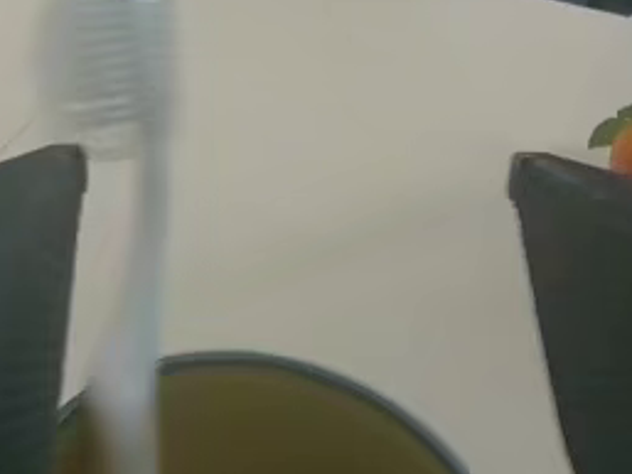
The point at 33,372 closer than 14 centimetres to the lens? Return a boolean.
True
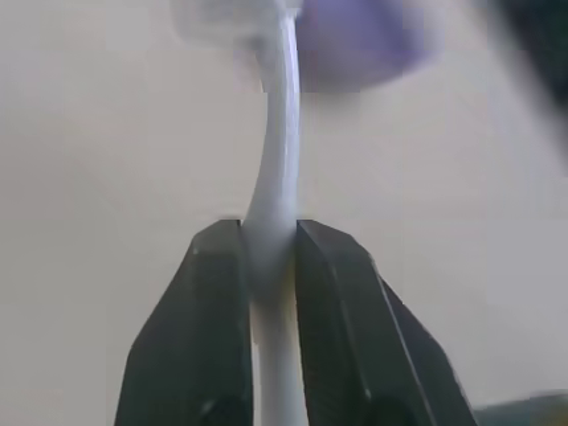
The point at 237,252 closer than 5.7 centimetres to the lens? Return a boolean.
False
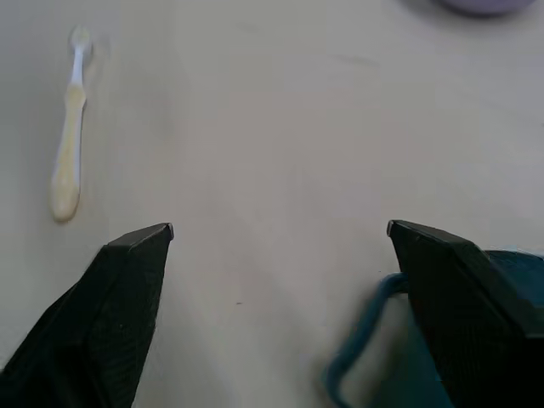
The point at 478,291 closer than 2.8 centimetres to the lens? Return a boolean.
False
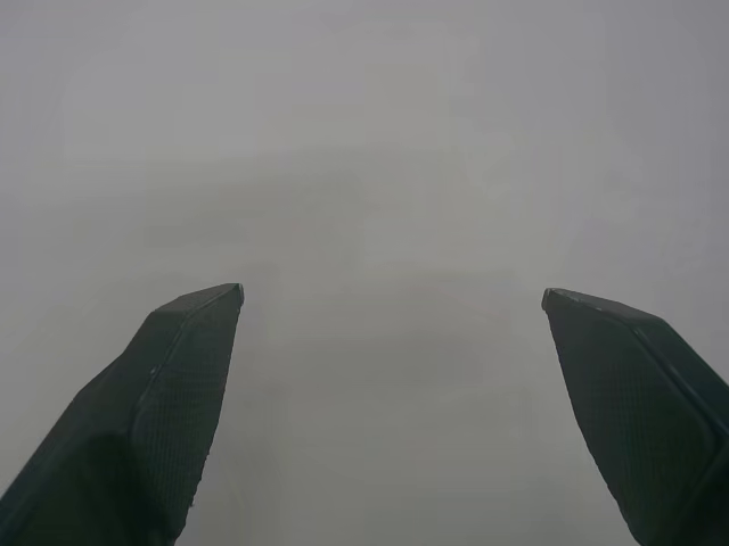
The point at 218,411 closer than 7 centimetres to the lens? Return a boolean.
False
